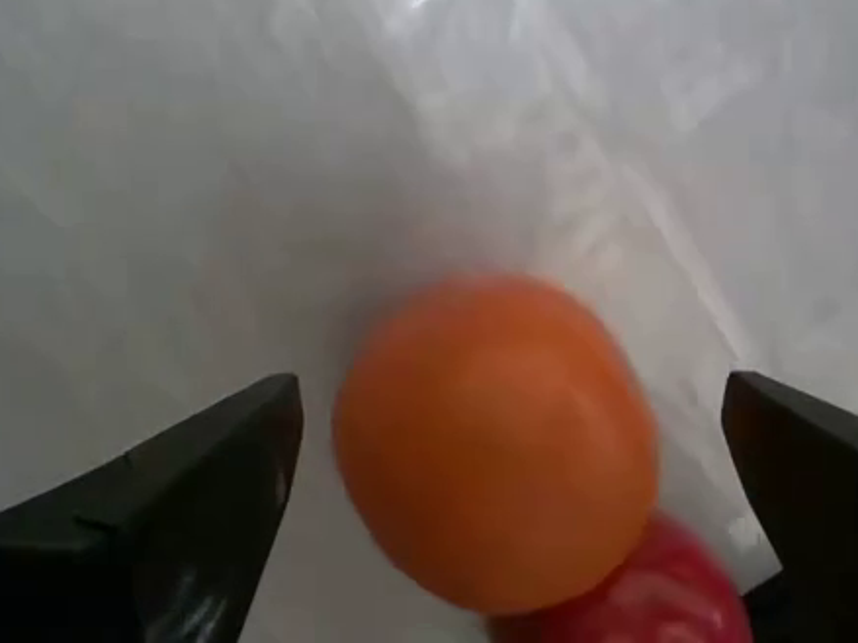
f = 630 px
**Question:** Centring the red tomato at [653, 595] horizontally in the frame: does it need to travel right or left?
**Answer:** left

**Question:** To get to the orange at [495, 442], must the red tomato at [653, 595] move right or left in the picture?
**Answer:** left

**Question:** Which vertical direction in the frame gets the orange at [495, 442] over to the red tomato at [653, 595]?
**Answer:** down

